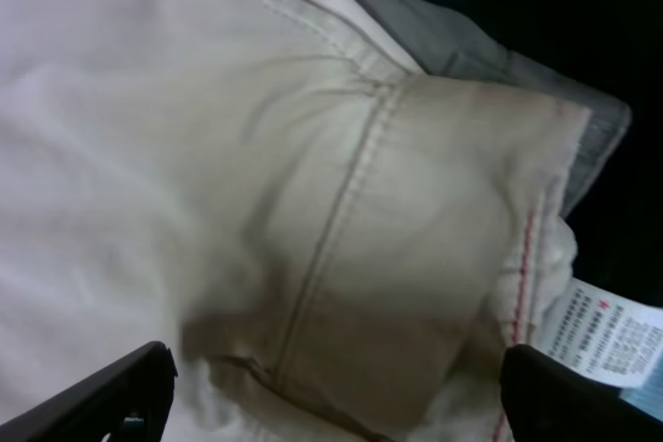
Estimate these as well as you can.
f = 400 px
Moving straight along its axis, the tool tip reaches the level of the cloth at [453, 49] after 38 millimetres.
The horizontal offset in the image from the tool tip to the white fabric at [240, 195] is 26 millimetres left.
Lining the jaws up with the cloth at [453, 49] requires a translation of 30 millimetres right and 68 millimetres up.
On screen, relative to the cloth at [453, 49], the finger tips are lower.
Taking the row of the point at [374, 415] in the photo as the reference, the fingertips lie above it.
